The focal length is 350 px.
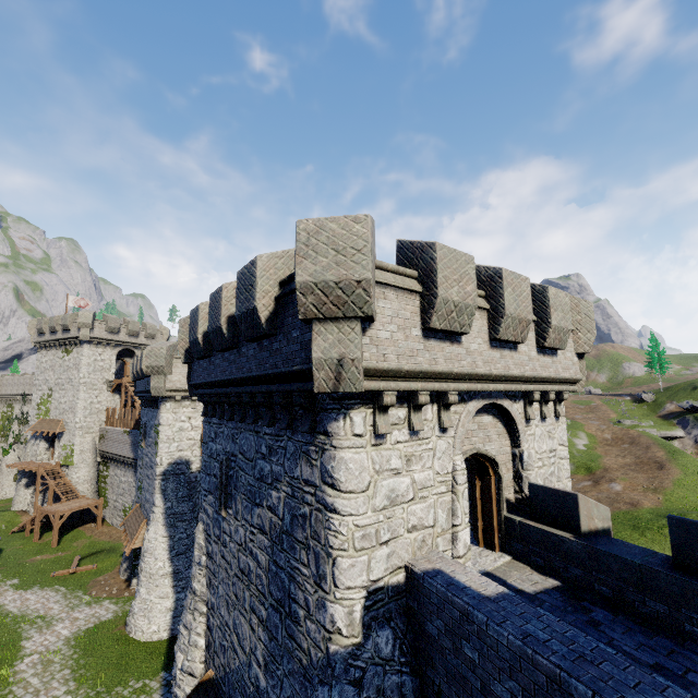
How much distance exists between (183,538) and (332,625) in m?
19.8

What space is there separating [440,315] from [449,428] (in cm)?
288

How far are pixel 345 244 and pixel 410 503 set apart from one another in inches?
213

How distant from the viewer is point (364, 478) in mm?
6730

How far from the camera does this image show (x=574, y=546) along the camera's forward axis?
7988 millimetres

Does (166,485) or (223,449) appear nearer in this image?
(223,449)

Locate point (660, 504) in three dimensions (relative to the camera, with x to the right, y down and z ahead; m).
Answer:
(27.03, 13.49, 30.30)

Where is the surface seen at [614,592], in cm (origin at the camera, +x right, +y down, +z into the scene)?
(551, 506, 724)

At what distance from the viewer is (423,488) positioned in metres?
7.65

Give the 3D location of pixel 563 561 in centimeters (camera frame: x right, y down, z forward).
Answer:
(503, 498, 820)

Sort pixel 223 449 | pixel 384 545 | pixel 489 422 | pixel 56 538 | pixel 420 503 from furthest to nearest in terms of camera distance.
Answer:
pixel 56 538, pixel 223 449, pixel 489 422, pixel 420 503, pixel 384 545

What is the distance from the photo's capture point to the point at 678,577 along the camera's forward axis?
20.8 feet

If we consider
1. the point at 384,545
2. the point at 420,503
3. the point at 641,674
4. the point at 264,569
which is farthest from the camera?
the point at 264,569

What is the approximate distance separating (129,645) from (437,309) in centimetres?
2584

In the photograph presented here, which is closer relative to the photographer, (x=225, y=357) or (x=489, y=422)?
(x=489, y=422)

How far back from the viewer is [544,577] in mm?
8406

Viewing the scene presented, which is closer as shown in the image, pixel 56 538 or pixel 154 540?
pixel 154 540

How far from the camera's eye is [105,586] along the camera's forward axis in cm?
2584

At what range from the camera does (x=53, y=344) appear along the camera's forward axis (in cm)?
4234

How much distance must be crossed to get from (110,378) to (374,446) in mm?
45974

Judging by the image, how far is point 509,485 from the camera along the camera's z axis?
33.3 feet

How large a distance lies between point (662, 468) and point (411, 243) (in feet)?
144

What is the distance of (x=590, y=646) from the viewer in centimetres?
466
